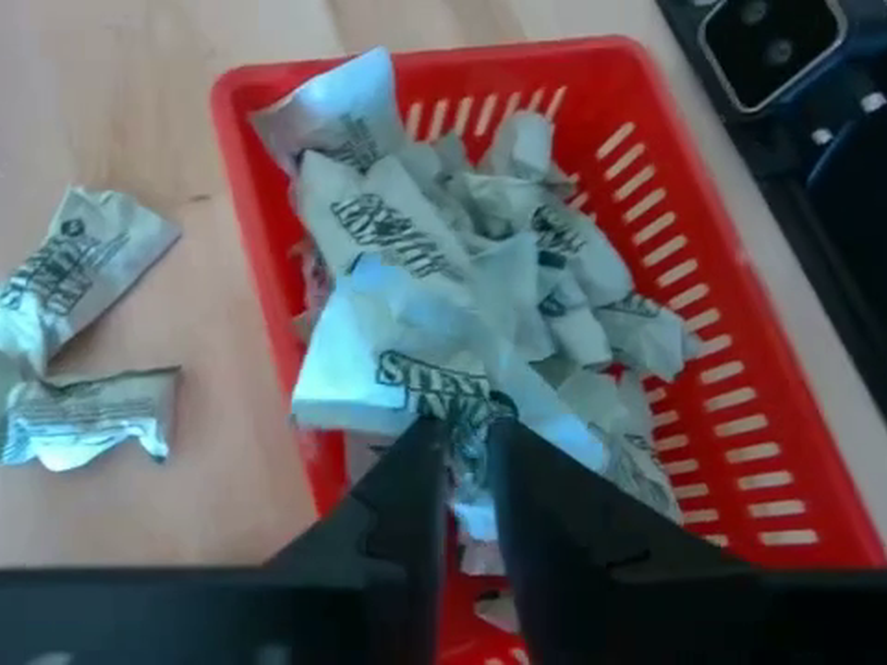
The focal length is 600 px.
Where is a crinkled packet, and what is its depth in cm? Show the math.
Pixel: (108, 239)
Edges: (0, 348), (133, 202)
Apparent size = sqrt((133 - 0)^2 + (348 - 202)^2) = 197 px
True size: about 5.1 cm
Depth = focal length * true size / apparent size = 600 * 5.1 / 197 = 15.5 cm
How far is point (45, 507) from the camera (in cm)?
14.2
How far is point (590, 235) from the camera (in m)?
0.151
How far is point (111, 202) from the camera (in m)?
0.164
